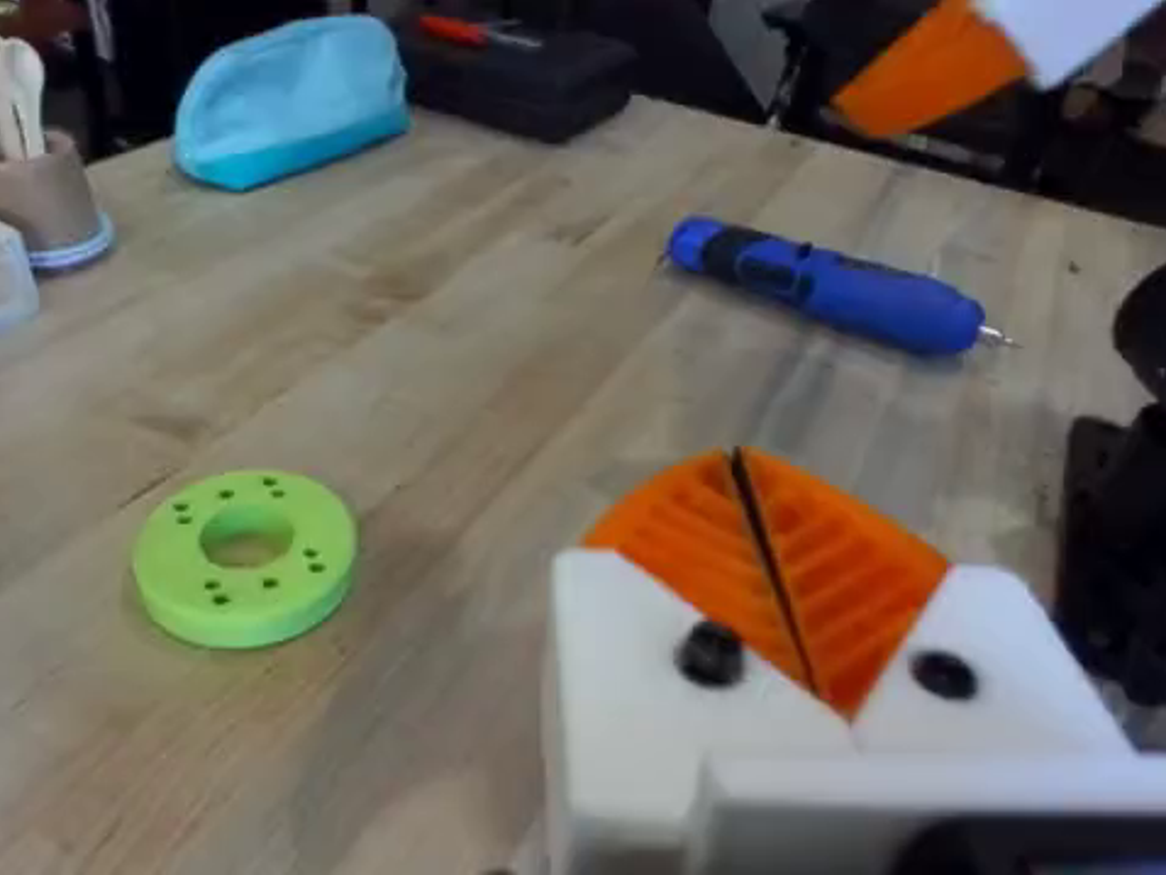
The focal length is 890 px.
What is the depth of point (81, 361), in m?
0.481
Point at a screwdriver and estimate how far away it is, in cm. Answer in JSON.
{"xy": [825, 281], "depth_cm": 56.6}
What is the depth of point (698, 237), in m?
0.605
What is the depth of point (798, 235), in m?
0.697
